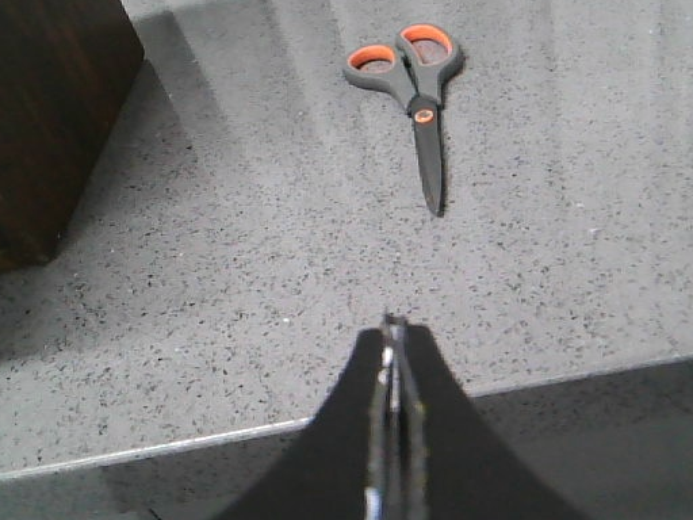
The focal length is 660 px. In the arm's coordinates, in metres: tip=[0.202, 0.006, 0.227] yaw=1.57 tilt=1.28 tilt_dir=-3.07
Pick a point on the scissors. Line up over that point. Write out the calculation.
Scissors: pixel (412, 69)
Spot straight below the gripper: below the picture
Gap right in the picture: about -0.010 m
Gap up in the picture: about 0.319 m
Picture right, in the arm's axes = (cos(yaw), sin(yaw)) = (cos(1.57), sin(1.57)) = (0.001, 1.000)
Picture up, in the arm's axes = (-sin(yaw), cos(yaw)) = (-1.000, 0.001)
Move = gap right * picture right + gap up * picture up = -0.010 * (0.001, 1.000) + 0.319 * (-1.000, 0.001) = (-0.319, -0.010) m
Goal = tip + move = (0.202, 0.006) + (-0.319, -0.010) = (-0.117, -0.004) m
Distance to move = sqrt((-0.319)^2 + (-0.010)^2) = 0.319 m
Lined up before the move (within 0.02 m)? 0.319 >= 0.02, so no
